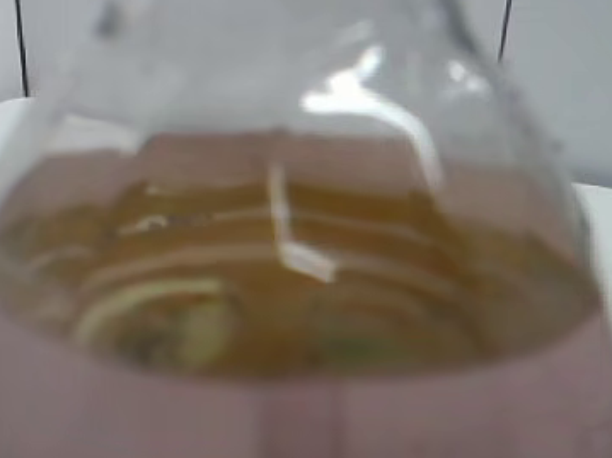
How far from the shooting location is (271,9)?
47.9 centimetres

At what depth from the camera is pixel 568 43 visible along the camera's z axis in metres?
0.45

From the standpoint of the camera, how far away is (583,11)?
44.4cm

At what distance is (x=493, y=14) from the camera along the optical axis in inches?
18.32

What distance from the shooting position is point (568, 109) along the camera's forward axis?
0.46 meters

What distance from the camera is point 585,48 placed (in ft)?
1.48
